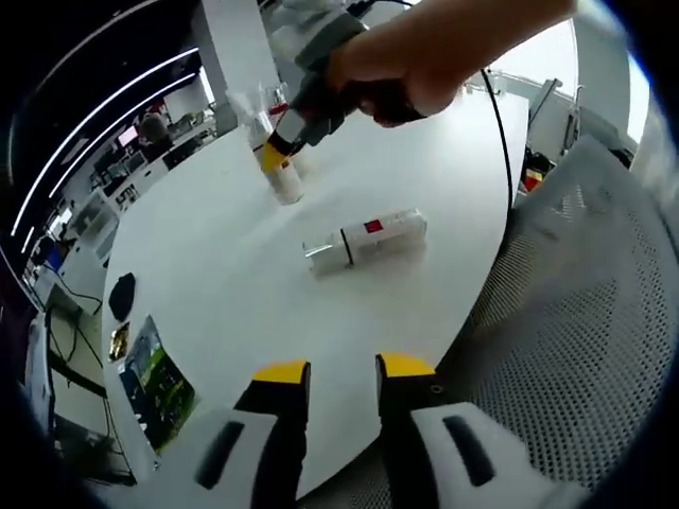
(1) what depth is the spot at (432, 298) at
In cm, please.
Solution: 18.5
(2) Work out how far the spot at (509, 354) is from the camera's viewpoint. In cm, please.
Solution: 12.7
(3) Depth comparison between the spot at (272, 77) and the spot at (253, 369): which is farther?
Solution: spot at (272, 77)
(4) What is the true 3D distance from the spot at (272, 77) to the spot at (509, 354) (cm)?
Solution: 322.3
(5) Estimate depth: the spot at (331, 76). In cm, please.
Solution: 12.9
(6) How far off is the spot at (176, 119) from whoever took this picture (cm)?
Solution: 310.9
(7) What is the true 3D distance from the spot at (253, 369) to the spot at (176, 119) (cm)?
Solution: 545.6
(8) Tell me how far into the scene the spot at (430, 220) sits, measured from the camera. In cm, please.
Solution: 24.8
